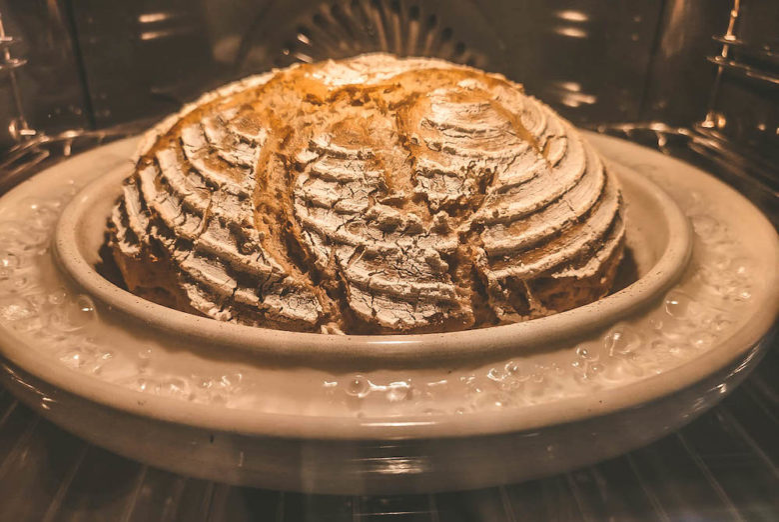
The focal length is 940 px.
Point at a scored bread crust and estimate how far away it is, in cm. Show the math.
Location: (369, 202)
Opposite edges: (117, 202), (620, 202)
Size in the image = 620 - 117 = 503 px
True size ≈ 22.5 cm
Depth = focal length × true size / size in the image = 940 × 22.5 / 503 = 42.0 cm
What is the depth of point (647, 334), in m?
0.38
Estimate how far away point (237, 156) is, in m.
0.43
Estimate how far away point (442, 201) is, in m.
0.41
